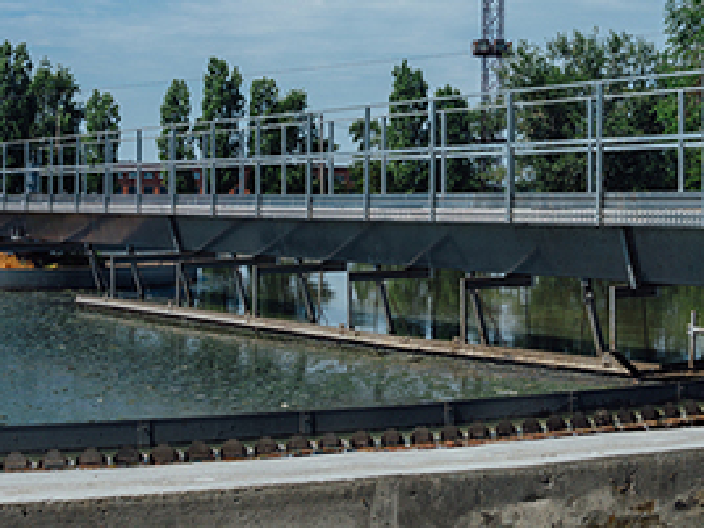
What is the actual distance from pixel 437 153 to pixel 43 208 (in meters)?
19.6

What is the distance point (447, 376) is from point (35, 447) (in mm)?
7931

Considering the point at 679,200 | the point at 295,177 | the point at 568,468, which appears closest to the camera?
the point at 568,468

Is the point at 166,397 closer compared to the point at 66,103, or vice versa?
the point at 166,397

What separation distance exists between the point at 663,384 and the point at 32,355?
13037 millimetres

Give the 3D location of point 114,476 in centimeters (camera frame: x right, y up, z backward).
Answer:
(-97, -88, -506)

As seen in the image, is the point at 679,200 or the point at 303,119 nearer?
the point at 679,200

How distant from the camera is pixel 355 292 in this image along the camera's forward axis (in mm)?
33864

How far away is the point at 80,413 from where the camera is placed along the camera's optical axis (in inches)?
636

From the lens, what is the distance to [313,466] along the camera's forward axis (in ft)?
17.2

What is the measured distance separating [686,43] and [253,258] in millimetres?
21642

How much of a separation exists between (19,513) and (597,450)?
8.33 feet

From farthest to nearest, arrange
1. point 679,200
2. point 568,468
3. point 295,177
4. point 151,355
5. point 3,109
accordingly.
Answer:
point 3,109
point 295,177
point 151,355
point 679,200
point 568,468

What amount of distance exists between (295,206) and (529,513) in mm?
18104

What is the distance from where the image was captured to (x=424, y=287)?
34.5 meters

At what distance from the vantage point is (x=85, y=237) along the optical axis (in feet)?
105

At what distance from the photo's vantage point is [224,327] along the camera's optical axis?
25.9 meters

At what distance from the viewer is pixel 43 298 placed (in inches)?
1330

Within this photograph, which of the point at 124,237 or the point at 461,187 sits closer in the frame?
the point at 124,237

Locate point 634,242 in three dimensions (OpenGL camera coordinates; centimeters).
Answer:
(348, 25, -1381)

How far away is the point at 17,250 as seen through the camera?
41.6 metres

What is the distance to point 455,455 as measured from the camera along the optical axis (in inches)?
213

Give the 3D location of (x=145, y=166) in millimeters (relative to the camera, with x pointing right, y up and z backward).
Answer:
(-4931, 2400, -28884)
